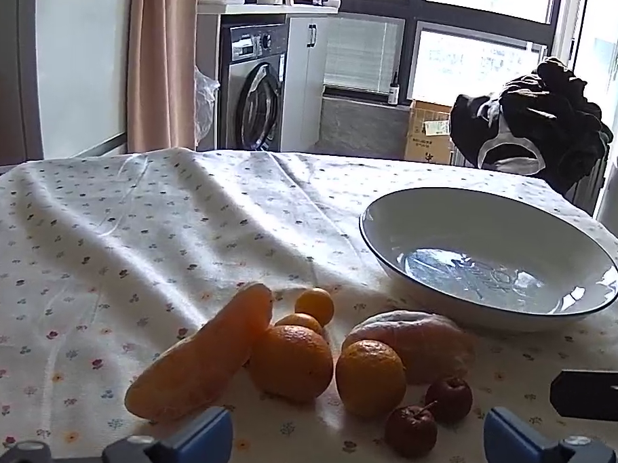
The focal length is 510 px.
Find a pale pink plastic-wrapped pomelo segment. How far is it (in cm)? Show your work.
Pixel: (432, 346)
Opposite edges: (368, 318), (467, 371)
Span in pixels = √((467 − 368)² + (371 − 318)²) = 112 px
True span ≈ 6.3 cm
Depth = focal length × true span / span in pixels = 510 × 6.3 / 112 = 28.7 cm
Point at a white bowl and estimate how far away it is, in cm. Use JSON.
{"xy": [477, 257], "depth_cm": 42.1}
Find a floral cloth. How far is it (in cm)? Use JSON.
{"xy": [21, 321], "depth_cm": 27.6}
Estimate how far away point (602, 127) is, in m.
1.231
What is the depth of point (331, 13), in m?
2.534
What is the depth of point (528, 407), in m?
0.276
